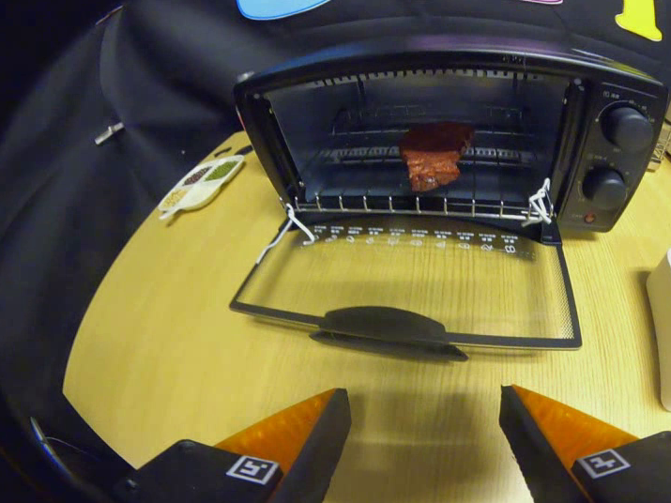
1. If you measured straight from the dropped door at (411, 281) to the oven at (449, 142) with a ruler, what would you get? Reply in plain English.
0.159 m
2. Find the distance between point (601, 103) and the camera. Reply in plain English.
Depth: 0.124 m.
3. Check whether the distance from the camera to the oven at (449, 142) is below 0.1 m.
No.
